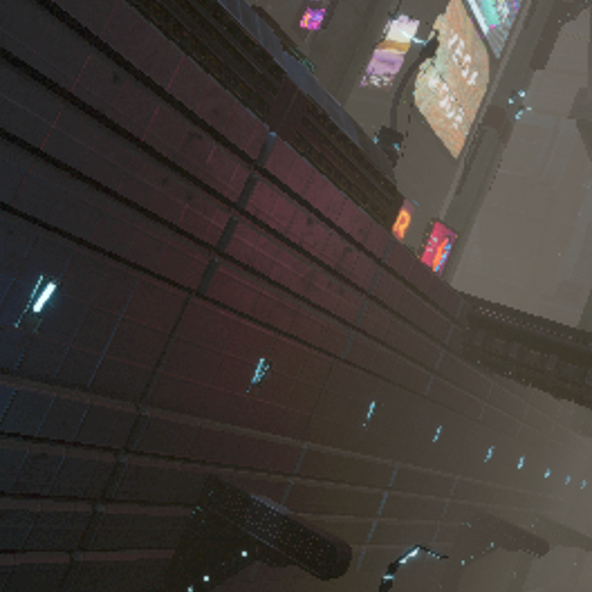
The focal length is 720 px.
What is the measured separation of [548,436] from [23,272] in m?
34.0

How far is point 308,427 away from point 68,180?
33.1 ft

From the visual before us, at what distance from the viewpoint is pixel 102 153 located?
461 inches

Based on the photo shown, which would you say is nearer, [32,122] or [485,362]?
[32,122]

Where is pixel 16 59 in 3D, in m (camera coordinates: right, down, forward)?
(-3.76, -3.27, 10.25)

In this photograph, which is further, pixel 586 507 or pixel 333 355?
pixel 586 507

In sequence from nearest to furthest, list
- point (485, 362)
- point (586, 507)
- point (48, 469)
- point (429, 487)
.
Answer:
point (48, 469) < point (485, 362) < point (429, 487) < point (586, 507)

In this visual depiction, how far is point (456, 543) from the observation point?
1196 inches

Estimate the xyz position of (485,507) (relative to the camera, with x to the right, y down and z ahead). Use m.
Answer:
(8.86, 9.72, 32.70)

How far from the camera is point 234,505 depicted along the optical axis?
615 inches

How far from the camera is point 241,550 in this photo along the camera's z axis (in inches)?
607

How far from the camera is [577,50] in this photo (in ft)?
213

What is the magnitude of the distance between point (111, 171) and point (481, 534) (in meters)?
24.2

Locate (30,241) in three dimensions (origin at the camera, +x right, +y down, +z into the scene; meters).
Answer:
(-3.95, -0.86, 11.49)

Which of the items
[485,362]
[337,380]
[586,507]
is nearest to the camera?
[337,380]

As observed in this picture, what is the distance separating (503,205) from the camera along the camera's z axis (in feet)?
206

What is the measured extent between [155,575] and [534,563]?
36059 mm

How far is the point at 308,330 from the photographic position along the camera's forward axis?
57.5ft

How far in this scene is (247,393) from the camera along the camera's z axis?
16755 millimetres

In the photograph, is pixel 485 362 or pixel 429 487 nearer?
pixel 485 362

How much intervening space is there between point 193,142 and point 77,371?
4.44 meters

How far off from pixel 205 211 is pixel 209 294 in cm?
174

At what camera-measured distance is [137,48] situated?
38.0 feet
